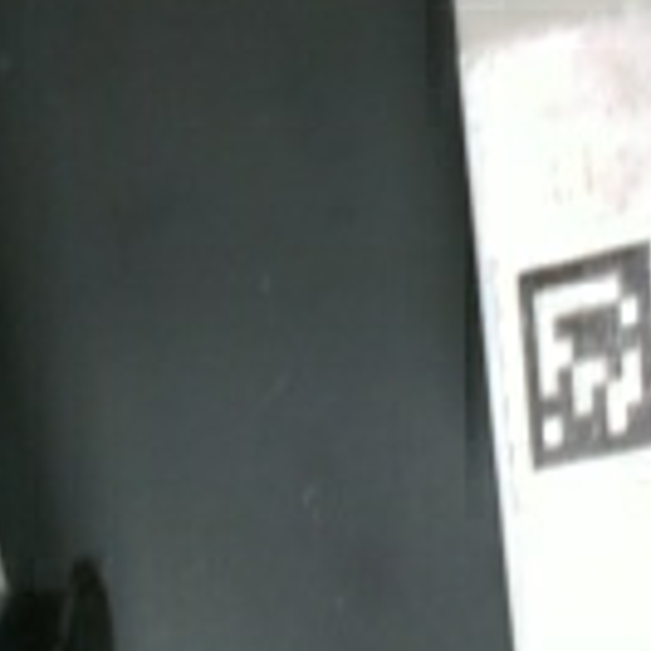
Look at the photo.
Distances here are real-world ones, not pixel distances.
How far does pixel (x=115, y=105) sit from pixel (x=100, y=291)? 2.2 cm.
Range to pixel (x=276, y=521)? 16.5 cm.
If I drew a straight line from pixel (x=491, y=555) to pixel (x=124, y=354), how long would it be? 7.9 cm.
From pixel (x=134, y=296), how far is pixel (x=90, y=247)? 1.0 cm.
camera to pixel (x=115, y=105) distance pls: 14.9 cm.
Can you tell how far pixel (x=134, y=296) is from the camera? 15.8 cm.
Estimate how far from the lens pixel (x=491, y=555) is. 16.1 cm.
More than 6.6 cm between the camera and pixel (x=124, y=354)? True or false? True.
